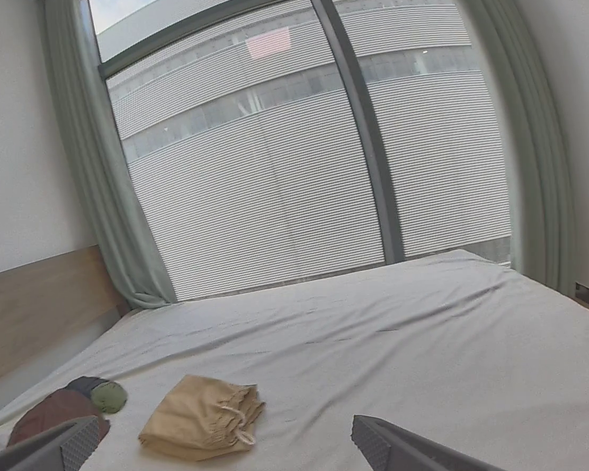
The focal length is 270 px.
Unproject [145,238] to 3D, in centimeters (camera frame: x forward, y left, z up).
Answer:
(143.4, 85.0, 0.4)

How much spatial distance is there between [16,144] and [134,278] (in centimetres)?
102.9

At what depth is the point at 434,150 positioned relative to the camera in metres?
1.410

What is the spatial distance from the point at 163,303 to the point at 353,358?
1.238m

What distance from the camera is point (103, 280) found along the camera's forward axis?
1325mm

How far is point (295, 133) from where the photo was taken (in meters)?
1.507

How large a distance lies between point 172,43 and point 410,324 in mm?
1895

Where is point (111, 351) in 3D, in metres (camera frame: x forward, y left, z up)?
(0.915, 0.760, -0.481)

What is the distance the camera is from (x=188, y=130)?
1493mm

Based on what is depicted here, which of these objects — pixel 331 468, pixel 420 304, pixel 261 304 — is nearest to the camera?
pixel 331 468

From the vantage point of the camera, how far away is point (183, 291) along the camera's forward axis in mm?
1580

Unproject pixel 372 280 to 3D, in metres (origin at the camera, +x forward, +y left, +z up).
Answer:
(1.243, -0.356, -0.194)

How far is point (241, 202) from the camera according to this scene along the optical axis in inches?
60.63

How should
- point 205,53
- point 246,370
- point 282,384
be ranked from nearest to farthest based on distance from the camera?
point 282,384 < point 246,370 < point 205,53

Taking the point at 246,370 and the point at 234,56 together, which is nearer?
the point at 246,370

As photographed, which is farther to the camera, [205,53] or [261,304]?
[205,53]

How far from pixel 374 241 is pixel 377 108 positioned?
69.7cm

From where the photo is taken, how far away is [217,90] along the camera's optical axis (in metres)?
1.473

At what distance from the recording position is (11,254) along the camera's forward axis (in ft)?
2.653

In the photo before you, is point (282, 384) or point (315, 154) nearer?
point (282, 384)

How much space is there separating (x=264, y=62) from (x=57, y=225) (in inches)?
57.75

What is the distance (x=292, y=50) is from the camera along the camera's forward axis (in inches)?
57.27

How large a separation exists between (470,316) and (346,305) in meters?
0.434
